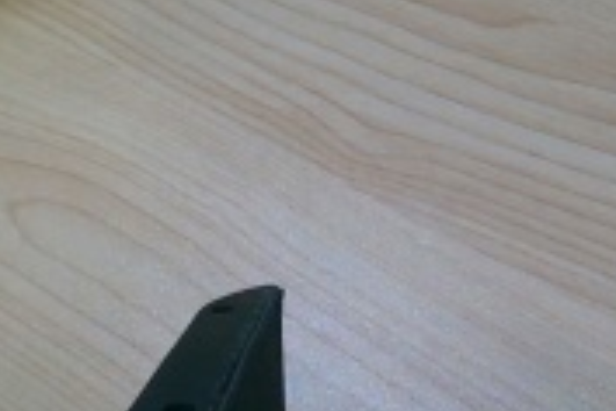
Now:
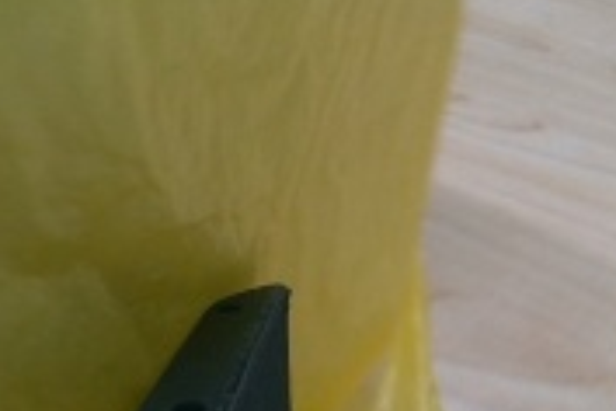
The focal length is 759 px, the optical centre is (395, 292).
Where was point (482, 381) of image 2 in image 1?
[574, 95]
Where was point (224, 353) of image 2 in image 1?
on the gripper
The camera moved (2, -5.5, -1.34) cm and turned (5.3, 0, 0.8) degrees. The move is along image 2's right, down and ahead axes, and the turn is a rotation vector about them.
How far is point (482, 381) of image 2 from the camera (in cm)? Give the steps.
Match in image 1: (574, 95)
Lens distortion: small
With the camera's turn undone = (574, 95) rotated by (-5.3, 0, -0.8) degrees = (568, 166)
Disparity in y = 166 − 381 = -215 px
Pixels from centre = 166 − 292 = -126 px
Depth = (focal length × move down − pixels from centre × move ahead) / disparity = (759 × (-5.5) − (-126) × (-1.34)) / (-215) = (-4174.5 − 168.84) / (-215) = -4343.34 / (-215) = 20.2 cm
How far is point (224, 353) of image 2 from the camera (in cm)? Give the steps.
Match in image 1: it moves with the camera, so can't triangulate
Depth ≈ 8.3 cm
